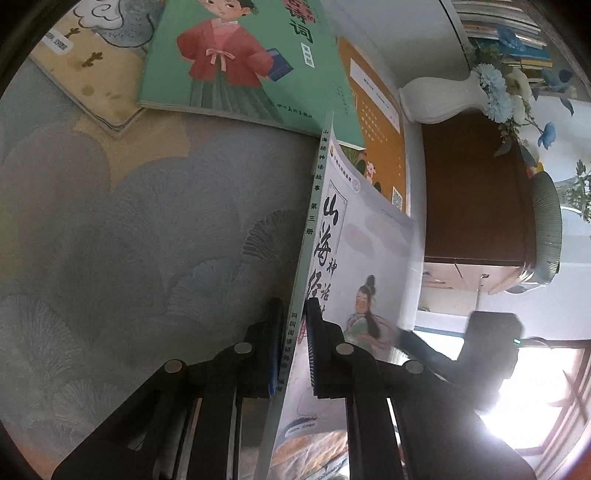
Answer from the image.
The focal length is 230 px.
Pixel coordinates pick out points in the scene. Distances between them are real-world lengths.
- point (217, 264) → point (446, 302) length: 169.8 centimetres
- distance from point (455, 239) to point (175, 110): 46.1 centimetres
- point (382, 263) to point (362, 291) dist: 4.1 centimetres
